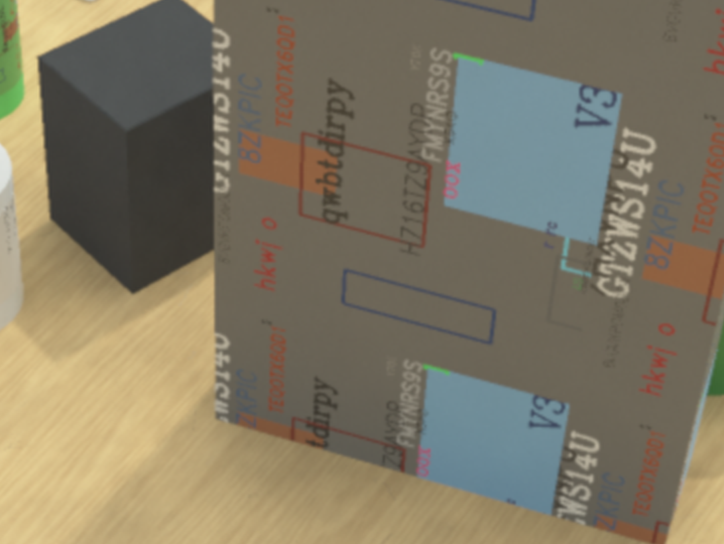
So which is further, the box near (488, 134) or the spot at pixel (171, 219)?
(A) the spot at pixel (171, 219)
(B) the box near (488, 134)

(A) the spot at pixel (171, 219)

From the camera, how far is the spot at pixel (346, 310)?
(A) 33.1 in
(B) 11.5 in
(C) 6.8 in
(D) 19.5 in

(A) 33.1 in

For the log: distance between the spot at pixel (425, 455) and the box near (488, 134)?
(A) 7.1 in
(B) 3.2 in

(A) 7.1 in

